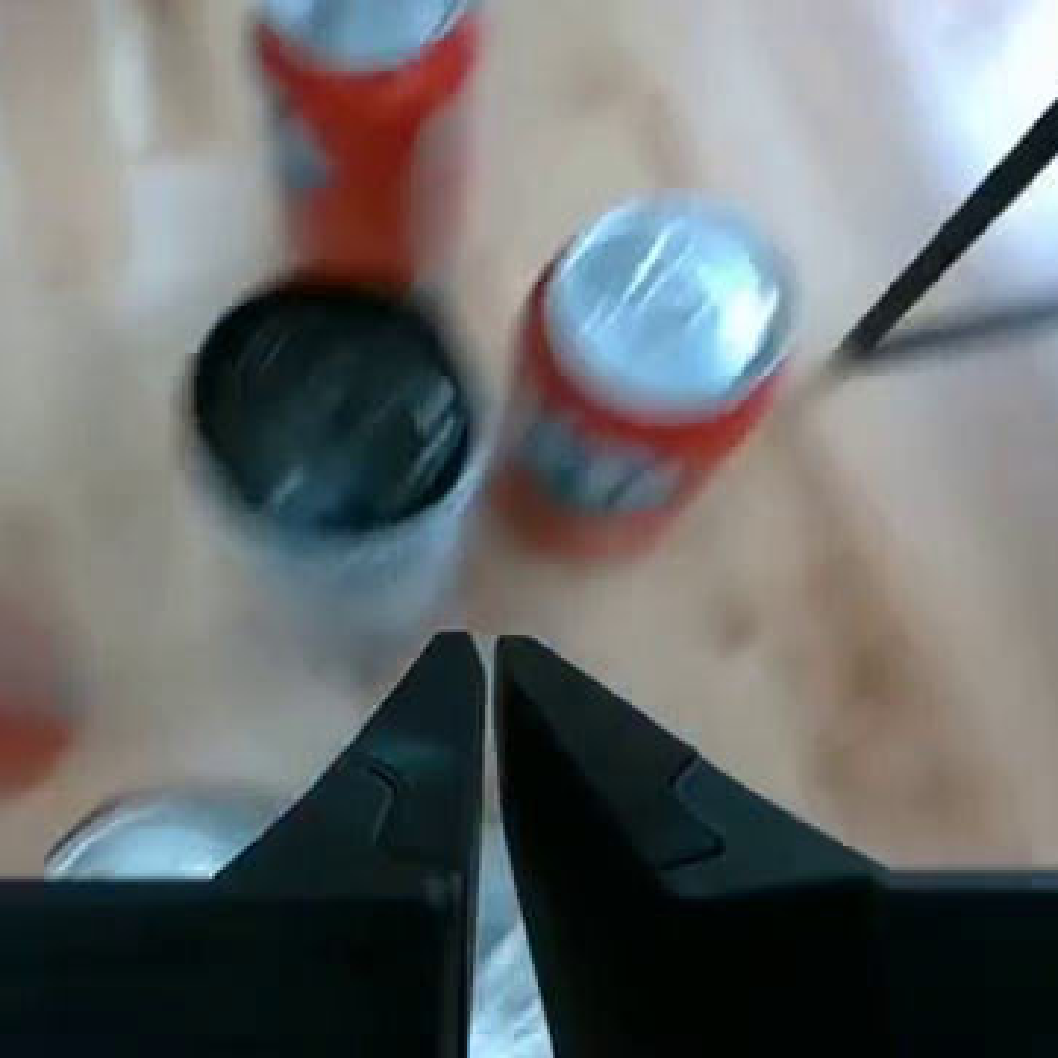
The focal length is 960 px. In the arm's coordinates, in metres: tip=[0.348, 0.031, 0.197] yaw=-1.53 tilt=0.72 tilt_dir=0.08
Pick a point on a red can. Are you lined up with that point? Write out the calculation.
Red can: at (659, 310)
Where the gripper would land, going straight down: (468, 812)
Gap right in the image ≈ 0.043 m
Gap up in the image ≈ 0.101 m
Image right, in the arm's axes = (cos(yaw), sin(yaw)) = (cos(-1.53), sin(-1.53)) = (0.041, -0.999)
Image up, in the arm's axes = (-sin(yaw), cos(yaw)) = (0.999, 0.041)
Move = gap right * image right + gap up * image up = 0.043 * (0.041, -0.999) + 0.101 * (0.999, 0.041) = (0.103, -0.039) m
Goal = tip + move = (0.348, 0.031) + (0.103, -0.039) = (0.451, -0.008) m
Length of the move = sqrt(0.103^2 + (-0.039)^2) = 0.110 m
Lined up (within 0.02 m)? 0.110 >= 0.02, so no
